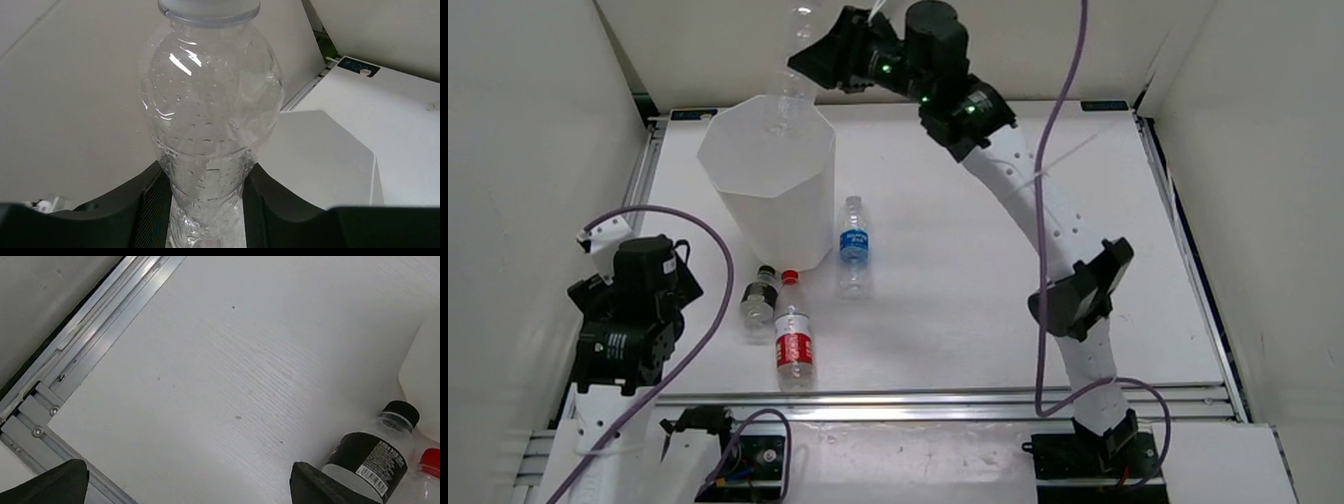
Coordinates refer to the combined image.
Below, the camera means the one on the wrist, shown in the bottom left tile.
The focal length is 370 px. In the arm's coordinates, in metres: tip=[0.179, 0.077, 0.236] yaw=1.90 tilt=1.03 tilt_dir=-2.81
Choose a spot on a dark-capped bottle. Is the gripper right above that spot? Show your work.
Dark-capped bottle: at (370, 453)
Spot straight below the gripper: (197, 476)
Gap right in the picture ≈ 0.149 m
Gap up in the picture ≈ 0.019 m
Picture right, in the arm's axes = (cos(yaw), sin(yaw)) = (cos(1.90), sin(1.90)) = (-0.323, 0.946)
Picture up, in the arm's axes = (-sin(yaw), cos(yaw)) = (-0.946, -0.323)
Move = gap right × picture right + gap up × picture up = 0.149 × (-0.323, 0.946) + 0.019 × (-0.946, -0.323) = (-0.066, 0.135) m
Target = tip + move = (0.179, 0.077) + (-0.066, 0.135) = (0.113, 0.212) m
Length of the move = √((-0.066)² + 0.135²) = 0.150 m
Lined up (within 0.02 m)? 0.150 ≥ 0.02, so no
